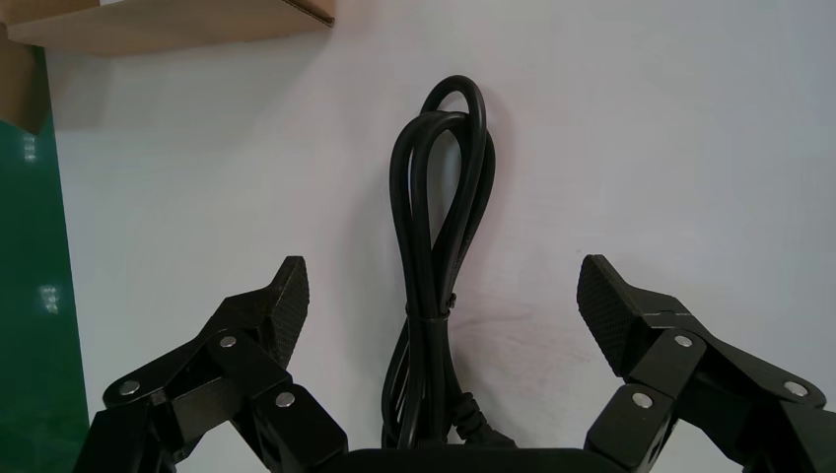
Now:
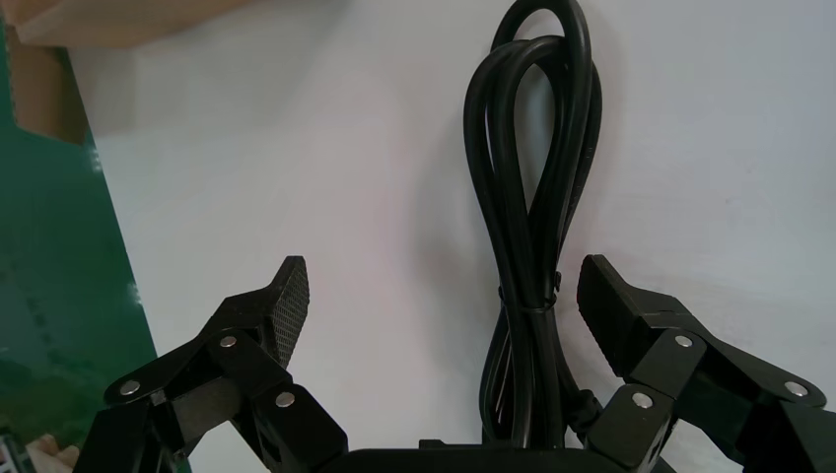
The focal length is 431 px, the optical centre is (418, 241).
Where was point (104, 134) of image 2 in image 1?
[65, 128]
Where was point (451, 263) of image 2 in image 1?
[371, 278]
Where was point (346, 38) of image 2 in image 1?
[307, 85]
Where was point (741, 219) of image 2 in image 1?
hidden
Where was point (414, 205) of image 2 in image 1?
[346, 226]
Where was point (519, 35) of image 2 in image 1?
[441, 106]
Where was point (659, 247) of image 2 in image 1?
[529, 279]
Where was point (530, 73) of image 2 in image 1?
[445, 135]
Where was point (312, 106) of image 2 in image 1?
[270, 134]
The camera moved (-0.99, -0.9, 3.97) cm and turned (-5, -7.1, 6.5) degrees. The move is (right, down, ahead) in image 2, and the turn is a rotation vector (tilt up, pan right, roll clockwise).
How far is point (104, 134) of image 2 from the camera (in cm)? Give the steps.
In image 1: (65, 128)
Lens distortion: small
Corrected for the turn = (65, 128) rotated by (5, 7.1, -6.5) degrees = (129, 134)
Parallax in x = 129 - 104 = 25 px
Pixels from centre = 129 - 418 = -289 px
Depth = (focal length * move right - pixels from centre * move ahead) / parallax = (431 * (-0.99) - (-289) * 3.97) / 25 = (-426.69 - (-1147.33)) / 25 = 720.64 / 25 = 28.8 cm
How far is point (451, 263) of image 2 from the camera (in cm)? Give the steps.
In image 1: (371, 278)
Lens distortion: small
Corrected for the turn = (371, 278) rotated by (5, 7.1, -6.5) degrees = (427, 242)
Parallax in x = 427 - 451 = -24 px
Pixels from centre = 427 - 418 = 9 px
Depth = (focal length * move right - pixels from centre * move ahead) / parallax = (431 * (-0.99) - 9 * 3.97) / (-24) = (-426.69 - 35.73) / (-24) = -462.42 / (-24) = 19.3 cm
